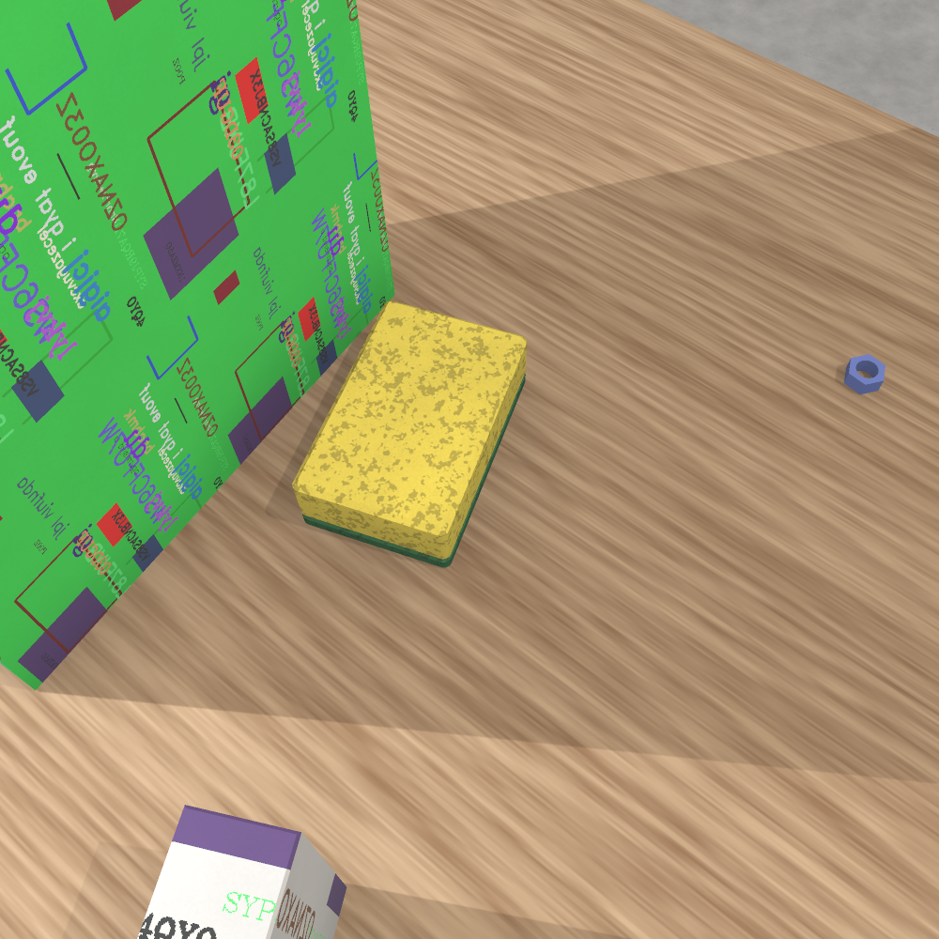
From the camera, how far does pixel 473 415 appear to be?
0.355 meters

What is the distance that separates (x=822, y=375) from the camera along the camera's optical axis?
0.393 metres

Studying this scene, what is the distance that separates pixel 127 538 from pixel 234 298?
0.087 metres

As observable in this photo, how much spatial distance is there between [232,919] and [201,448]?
0.169 m

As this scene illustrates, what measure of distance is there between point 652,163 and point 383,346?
0.544 ft

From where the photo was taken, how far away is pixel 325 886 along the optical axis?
27.2 centimetres

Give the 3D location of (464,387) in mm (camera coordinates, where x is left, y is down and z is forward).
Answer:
(2, -29, 361)

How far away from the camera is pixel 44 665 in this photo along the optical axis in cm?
33.4

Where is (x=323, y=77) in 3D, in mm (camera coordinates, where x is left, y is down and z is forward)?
(44, -118, 307)

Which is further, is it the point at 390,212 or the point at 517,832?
the point at 390,212

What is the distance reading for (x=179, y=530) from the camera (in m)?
0.364

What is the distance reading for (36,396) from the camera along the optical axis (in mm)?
270

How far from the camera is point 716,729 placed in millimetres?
325

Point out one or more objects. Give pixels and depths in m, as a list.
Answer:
- nut (868, 367): 0.391 m

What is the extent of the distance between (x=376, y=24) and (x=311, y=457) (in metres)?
0.267

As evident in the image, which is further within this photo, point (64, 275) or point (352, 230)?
point (352, 230)

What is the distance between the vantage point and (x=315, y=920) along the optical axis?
267 millimetres

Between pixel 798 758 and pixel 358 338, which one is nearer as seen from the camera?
pixel 798 758
